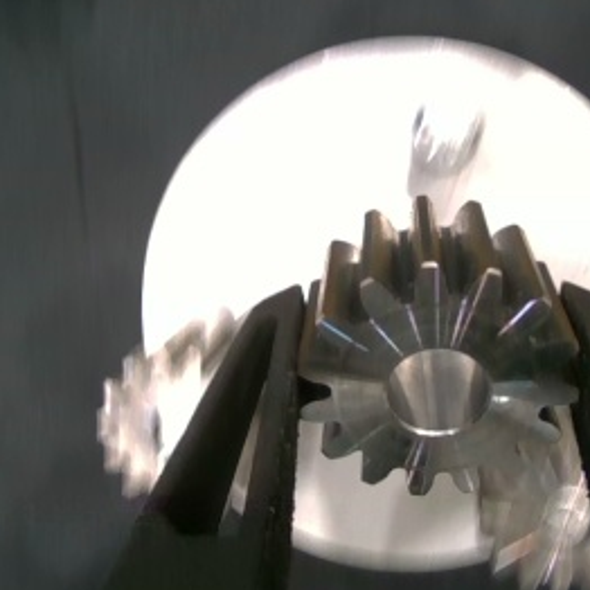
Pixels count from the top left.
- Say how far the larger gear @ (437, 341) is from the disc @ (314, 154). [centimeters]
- The 3D distance between the larger gear @ (437, 341) and the disc @ (314, 154) comes to 9.1 centimeters.
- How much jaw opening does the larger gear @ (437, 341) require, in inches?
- The larger gear @ (437, 341) is roughly 1.5 inches across.
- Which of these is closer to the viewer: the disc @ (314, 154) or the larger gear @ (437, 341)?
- Measured from the camera, the closer of the disc @ (314, 154) and the larger gear @ (437, 341) is the larger gear.
